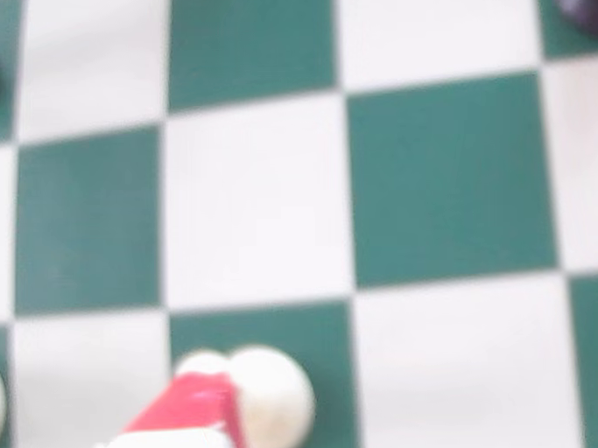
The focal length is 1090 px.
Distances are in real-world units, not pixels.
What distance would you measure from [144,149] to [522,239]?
0.252 feet

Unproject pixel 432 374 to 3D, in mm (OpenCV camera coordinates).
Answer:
(23, 26, 184)

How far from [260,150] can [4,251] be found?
61mm

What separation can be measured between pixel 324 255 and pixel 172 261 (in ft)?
0.100

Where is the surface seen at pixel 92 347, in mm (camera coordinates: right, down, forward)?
(-42, 24, 206)

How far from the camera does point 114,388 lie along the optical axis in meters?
0.202

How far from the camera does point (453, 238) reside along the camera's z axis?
188 mm

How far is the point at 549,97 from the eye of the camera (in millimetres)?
188

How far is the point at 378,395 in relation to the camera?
0.611 ft

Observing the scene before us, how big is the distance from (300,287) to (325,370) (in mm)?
16

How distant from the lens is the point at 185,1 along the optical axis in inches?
8.52

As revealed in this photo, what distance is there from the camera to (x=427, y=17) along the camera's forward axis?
0.199 metres

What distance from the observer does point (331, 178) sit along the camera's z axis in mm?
198

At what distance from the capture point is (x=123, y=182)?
211 millimetres

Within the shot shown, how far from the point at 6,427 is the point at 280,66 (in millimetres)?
93

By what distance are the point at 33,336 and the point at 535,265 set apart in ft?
0.332

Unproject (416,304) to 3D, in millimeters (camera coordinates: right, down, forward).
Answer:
(20, 14, 188)

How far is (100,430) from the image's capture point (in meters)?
0.201
